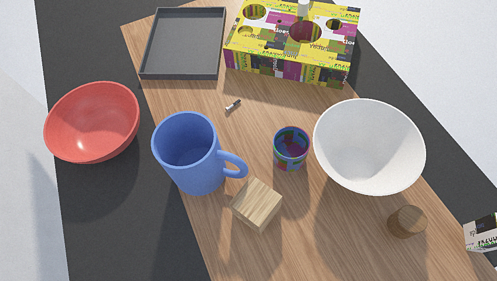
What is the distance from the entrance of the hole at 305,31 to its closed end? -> 41 mm
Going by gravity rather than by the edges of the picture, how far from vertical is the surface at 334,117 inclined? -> 29 degrees
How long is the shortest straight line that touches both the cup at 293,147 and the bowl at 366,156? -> 9 mm
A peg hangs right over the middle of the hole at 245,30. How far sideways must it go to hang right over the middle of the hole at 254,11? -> 46 mm
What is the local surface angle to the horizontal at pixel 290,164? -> 89 degrees
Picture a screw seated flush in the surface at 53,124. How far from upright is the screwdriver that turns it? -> 72 degrees
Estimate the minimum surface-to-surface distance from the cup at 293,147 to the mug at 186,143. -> 42 mm
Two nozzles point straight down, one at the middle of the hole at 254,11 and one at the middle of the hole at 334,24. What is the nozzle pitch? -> 131 mm
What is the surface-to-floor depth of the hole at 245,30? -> 6 mm
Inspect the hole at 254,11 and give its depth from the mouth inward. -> 24 mm
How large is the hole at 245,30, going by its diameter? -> 24 mm
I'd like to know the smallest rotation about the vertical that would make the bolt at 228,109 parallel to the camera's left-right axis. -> 42 degrees
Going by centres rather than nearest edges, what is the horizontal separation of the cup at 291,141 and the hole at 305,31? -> 197 mm
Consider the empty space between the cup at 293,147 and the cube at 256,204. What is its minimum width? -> 41 mm
